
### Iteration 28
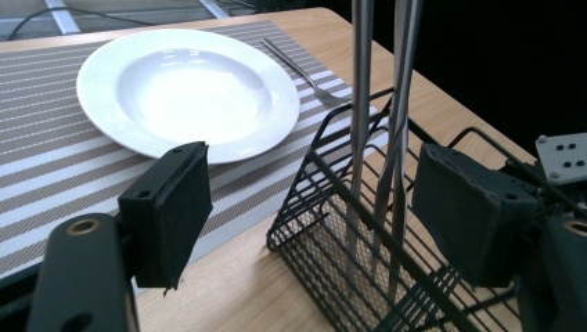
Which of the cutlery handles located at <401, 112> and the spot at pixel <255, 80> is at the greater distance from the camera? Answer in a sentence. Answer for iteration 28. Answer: The spot at pixel <255, 80> is further away.
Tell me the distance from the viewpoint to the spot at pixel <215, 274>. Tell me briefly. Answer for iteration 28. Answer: Close to 22 centimetres.

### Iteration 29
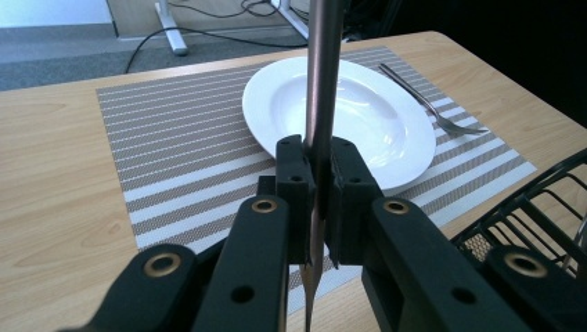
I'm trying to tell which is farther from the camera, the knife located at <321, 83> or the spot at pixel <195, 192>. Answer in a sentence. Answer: The spot at pixel <195, 192> is deeper.
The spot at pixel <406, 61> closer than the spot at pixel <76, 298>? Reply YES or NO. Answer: NO

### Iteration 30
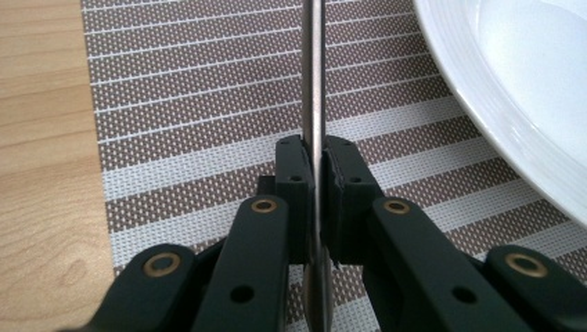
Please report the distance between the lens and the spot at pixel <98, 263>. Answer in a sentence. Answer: The spot at pixel <98, 263> sits about 10 centimetres away.
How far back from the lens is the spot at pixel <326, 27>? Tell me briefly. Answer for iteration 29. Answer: Roughly 8 centimetres from the viewpoint.
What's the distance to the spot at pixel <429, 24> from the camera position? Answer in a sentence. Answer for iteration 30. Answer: It's 10 centimetres away.
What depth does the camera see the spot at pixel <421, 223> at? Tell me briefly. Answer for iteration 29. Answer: Looks like 7 centimetres.
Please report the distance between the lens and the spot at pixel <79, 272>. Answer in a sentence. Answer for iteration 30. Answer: It's 10 centimetres away.
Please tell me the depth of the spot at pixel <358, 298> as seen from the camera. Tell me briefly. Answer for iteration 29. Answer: Around 23 centimetres.
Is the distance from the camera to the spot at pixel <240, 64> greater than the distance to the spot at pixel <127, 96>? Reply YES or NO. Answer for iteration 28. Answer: YES
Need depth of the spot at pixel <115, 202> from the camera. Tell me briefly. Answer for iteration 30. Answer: Looks like 10 centimetres.
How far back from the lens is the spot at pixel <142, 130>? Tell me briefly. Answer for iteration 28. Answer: Depth: 26 centimetres.
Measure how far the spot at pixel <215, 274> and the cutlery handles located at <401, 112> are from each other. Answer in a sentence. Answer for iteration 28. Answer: They're about 17 centimetres apart.
